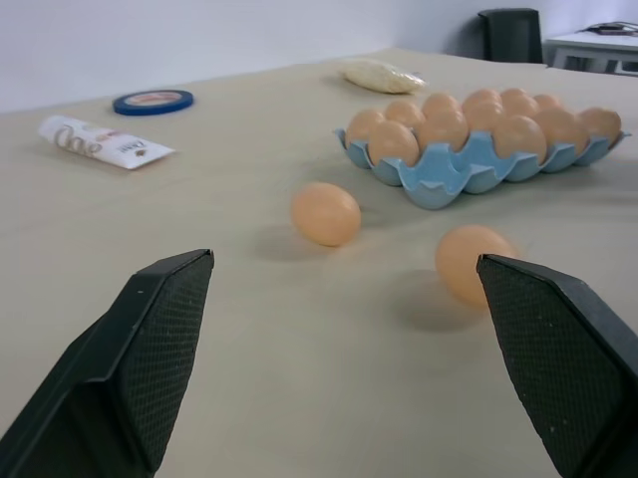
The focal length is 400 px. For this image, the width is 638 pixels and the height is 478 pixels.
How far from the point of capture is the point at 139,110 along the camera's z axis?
1.851ft

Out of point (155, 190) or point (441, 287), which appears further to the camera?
point (155, 190)

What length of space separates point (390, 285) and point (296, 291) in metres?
0.052

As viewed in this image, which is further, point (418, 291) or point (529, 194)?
point (529, 194)

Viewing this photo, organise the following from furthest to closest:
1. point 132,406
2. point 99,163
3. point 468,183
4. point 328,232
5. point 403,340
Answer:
point 99,163, point 468,183, point 328,232, point 403,340, point 132,406

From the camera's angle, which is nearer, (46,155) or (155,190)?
(155,190)

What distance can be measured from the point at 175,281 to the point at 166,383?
0.063 feet

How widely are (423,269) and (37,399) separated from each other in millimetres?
204

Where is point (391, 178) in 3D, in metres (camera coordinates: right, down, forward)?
(0.059, -0.049, 0.314)

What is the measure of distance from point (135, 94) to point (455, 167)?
570mm

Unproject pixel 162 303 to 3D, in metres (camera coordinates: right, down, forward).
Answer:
(-0.028, 0.011, 0.071)

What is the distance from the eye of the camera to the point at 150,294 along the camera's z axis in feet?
0.230

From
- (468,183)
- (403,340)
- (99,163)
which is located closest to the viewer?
(403,340)

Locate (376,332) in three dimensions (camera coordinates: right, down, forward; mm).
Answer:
(28, 45, 190)

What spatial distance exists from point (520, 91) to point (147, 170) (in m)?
0.377

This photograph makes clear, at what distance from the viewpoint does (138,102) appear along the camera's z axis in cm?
60.3

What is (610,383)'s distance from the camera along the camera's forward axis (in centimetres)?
5.9

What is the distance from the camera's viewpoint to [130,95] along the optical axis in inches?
25.42

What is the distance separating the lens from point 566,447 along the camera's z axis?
0.221ft

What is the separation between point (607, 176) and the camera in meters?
0.345

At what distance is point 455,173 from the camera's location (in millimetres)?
298

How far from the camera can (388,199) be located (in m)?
0.312

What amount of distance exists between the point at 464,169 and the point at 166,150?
283mm
